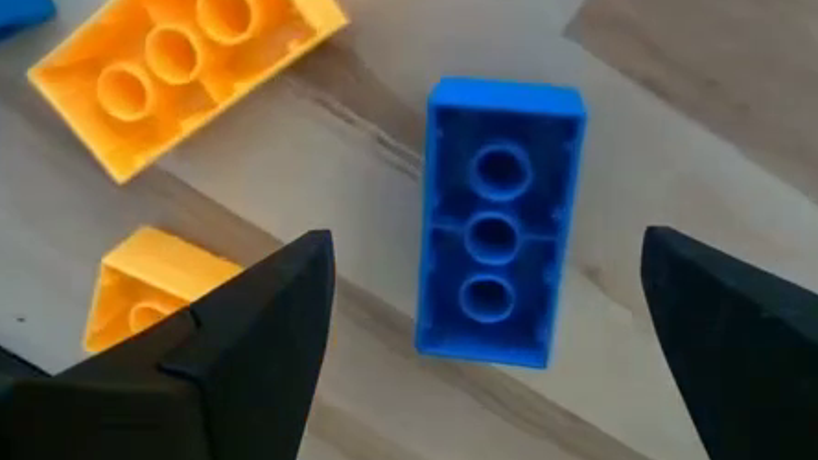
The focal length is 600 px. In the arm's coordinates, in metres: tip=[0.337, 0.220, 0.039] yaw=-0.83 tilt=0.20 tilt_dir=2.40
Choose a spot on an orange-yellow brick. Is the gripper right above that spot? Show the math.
Orange-yellow brick: at (186, 35)
Where the gripper would land: (502, 206)
Offset right in the picture: about -0.070 m
Offset up in the picture: about 0.033 m
Picture right, in the arm's axes = (cos(yaw), sin(yaw)) = (cos(-0.83), sin(-0.83)) = (0.675, -0.738)
Picture up, in the arm's axes = (-sin(yaw), cos(yaw)) = (0.738, 0.675)
Move = offset right * picture right + offset up * picture up = -0.070 * (0.675, -0.738) + 0.033 * (0.738, 0.675) = (-0.023, 0.074) m
New position = tip + move = (0.337, 0.220) + (-0.023, 0.074) = (0.314, 0.294) m
Length of the move = sqrt((-0.023)^2 + 0.074^2) = 0.077 m
Lined up (within 0.02 m)? 0.077 >= 0.02, so no
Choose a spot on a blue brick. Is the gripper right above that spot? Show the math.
Blue brick: at (502, 223)
Where the gripper would land: (502, 206)
Offset right in the picture: about 0.000 m
Offset up in the picture: about -0.006 m
Picture right, in the arm's axes = (cos(yaw), sin(yaw)) = (cos(-0.83), sin(-0.83)) = (0.675, -0.738)
Picture up, in the arm's axes = (-sin(yaw), cos(yaw)) = (0.738, 0.675)
Move = offset right * picture right + offset up * picture up = 0.000 * (0.675, -0.738) + (-0.006) * (0.738, 0.675) = (-0.004, -0.004) m
New position = tip + move = (0.337, 0.220) + (-0.004, -0.004) = (0.333, 0.216) m
Length of the move = sqrt((-0.004)^2 + (-0.004)^2) = 0.006 m
Lined up (within 0.02 m)? 0.006 < 0.02, so yes
